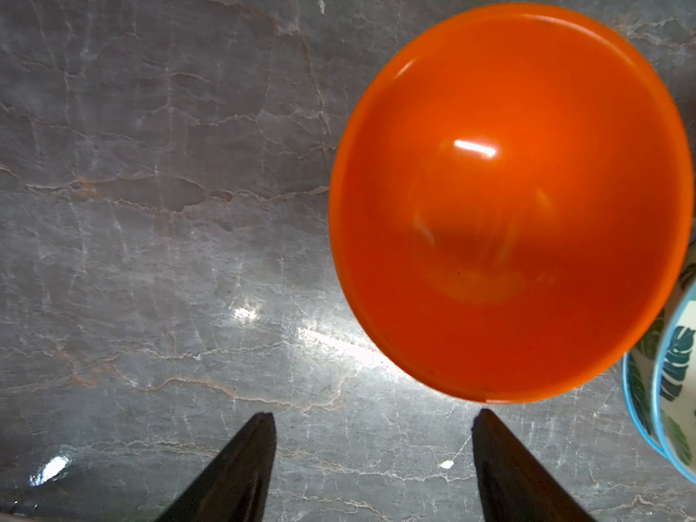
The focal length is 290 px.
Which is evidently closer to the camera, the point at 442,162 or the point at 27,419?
the point at 442,162

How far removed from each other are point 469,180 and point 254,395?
0.528ft

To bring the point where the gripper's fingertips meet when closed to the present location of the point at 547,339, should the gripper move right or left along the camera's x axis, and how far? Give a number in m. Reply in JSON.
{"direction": "right", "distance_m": 0.064}

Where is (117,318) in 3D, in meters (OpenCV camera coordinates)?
(-0.124, 0.029, 0.171)

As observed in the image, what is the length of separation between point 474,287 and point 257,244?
4.34 inches

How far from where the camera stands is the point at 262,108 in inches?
5.74

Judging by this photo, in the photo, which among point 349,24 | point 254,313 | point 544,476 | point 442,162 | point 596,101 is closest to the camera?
point 544,476

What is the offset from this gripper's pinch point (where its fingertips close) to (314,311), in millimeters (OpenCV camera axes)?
(-26, -23, 72)

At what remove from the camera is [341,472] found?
19.0 cm

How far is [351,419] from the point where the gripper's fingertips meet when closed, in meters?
0.096

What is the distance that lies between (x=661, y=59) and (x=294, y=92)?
18.4 cm

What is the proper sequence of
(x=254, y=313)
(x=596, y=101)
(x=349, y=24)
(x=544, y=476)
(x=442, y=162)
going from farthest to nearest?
(x=254, y=313) > (x=349, y=24) > (x=442, y=162) > (x=596, y=101) > (x=544, y=476)

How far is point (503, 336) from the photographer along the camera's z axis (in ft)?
0.351

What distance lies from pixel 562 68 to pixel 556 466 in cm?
22.3

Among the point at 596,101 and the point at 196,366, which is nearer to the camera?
the point at 596,101

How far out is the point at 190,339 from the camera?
6.79 inches

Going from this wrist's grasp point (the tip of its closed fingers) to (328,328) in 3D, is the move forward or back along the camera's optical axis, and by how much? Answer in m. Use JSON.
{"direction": "forward", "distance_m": 0.073}

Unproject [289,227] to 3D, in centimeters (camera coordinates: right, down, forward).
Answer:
(-3.0, -1.6, 15.7)

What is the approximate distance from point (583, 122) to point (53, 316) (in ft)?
0.853

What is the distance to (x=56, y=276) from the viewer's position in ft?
0.547

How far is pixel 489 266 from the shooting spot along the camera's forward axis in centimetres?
12.3

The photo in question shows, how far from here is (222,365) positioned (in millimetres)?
175

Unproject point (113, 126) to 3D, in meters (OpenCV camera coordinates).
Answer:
(-0.111, -0.060, 0.150)

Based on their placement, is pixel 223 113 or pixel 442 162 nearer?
pixel 442 162

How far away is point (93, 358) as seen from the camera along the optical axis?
17.6cm

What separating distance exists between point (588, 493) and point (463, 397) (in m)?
0.198

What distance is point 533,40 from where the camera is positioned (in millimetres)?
81
